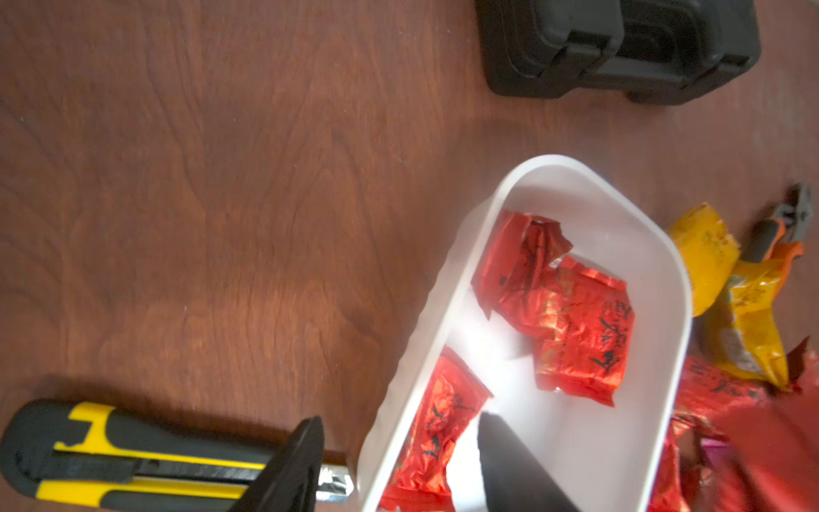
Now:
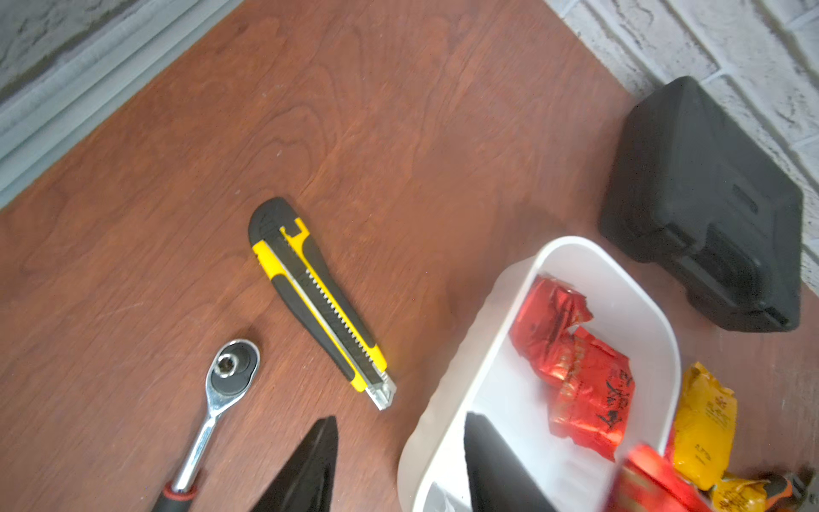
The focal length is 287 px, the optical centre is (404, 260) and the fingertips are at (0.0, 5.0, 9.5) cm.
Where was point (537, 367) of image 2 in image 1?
[517, 322]
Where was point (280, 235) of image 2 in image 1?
[64, 454]
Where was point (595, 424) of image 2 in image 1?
[589, 369]
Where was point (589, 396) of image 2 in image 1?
[580, 337]
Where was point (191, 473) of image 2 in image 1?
out of view
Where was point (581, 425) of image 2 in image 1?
[572, 372]
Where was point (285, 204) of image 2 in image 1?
[42, 407]
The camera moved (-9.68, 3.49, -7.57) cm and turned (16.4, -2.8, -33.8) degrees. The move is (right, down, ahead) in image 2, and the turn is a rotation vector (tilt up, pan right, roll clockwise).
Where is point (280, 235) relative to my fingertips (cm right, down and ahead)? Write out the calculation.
In image 1: (64, 454)
Lens distortion: small
Without the rotation = (64, 454) rotated by (-16.4, 2.8, 33.8) degrees = (-23, 313)
Shift in x = -23 - 280 = -303 px
Pixels from centre = -23 - 404 = -427 px
Depth = (focal length × move right - pixels from centre × move ahead) / shift = (287 × (-9.68) - (-427) × (-7.57)) / (-303) = (-2778.16 - 3232.39) / (-303) = -6010.55 / (-303) = 19.8 cm
Right of the camera = (x - centre x) × depth / focal length = (280 - 404) × 19.8 / 287 = -8.6 cm
Down from the camera = (y - centre y) × depth / focal length = (235 - 260) × 19.8 / 287 = -1.7 cm
Offset = (right, down, depth) - fingertips = (-8.6, -1.7, 19.8) - (0.0, 5.0, 9.5) = (-8.6, -6.7, 10.3) cm
Between the fingers? no
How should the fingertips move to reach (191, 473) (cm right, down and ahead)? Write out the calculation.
In image 1: out of view, so can't triangulate
Depth by eye ≈ 17.3 cm
Right of the camera ≈ -12.9 cm
Down from the camera ≈ 12.1 cm
Offset = (right, down, depth) - fingertips = (-12.9, 12.1, 17.3) - (0.0, 5.0, 9.5) = (-12.9, 7.1, 7.8) cm
Between the fingers? no
